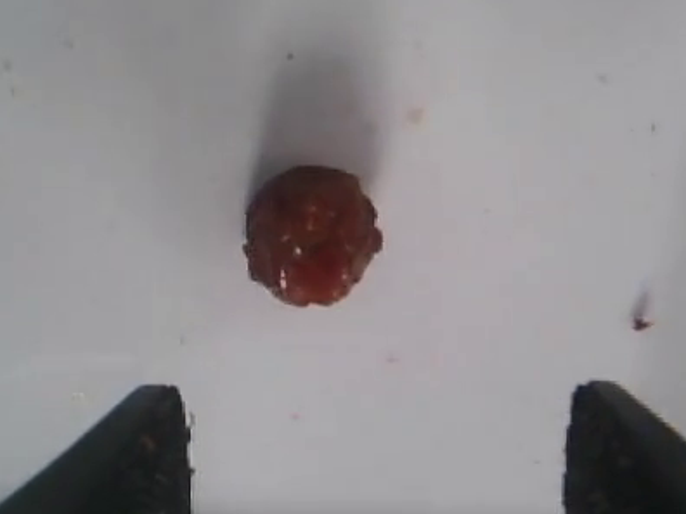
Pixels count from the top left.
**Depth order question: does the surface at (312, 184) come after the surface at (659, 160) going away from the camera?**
nope

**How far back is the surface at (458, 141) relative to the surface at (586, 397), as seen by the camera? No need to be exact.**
5 cm

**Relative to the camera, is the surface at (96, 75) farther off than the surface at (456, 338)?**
nope

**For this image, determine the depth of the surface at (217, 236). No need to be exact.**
15 cm

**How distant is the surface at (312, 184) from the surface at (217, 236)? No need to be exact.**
2 cm

